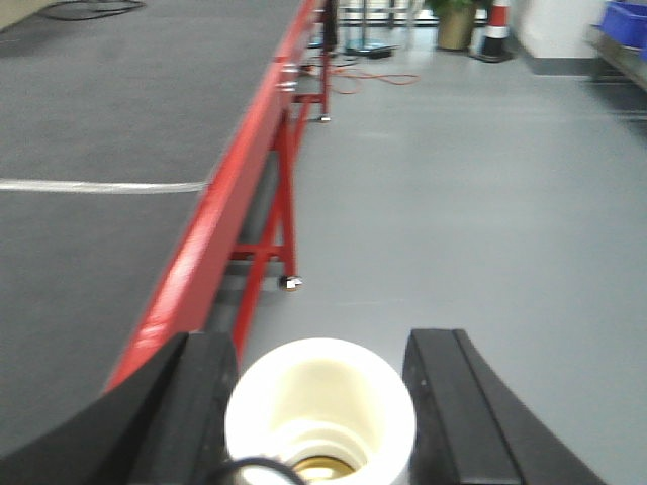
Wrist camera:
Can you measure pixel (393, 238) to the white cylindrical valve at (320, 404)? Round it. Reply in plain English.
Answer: Measured in 3D, the distance from pixel (393, 238) to the white cylindrical valve at (320, 404) is 1.7 m.
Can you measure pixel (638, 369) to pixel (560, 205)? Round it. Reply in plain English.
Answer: Measured in 3D, the distance from pixel (638, 369) to pixel (560, 205) is 0.8 m.
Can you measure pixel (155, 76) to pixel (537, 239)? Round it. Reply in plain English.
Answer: Measured in 3D, the distance from pixel (155, 76) to pixel (537, 239) is 1.4 m.
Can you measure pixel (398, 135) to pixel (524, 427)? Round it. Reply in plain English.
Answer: Measured in 3D, the distance from pixel (398, 135) to pixel (524, 427) is 2.6 m.
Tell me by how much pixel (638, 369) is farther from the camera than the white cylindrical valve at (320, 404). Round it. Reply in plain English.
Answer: How much farther pixel (638, 369) is than the white cylindrical valve at (320, 404) from the camera: 1.2 m.
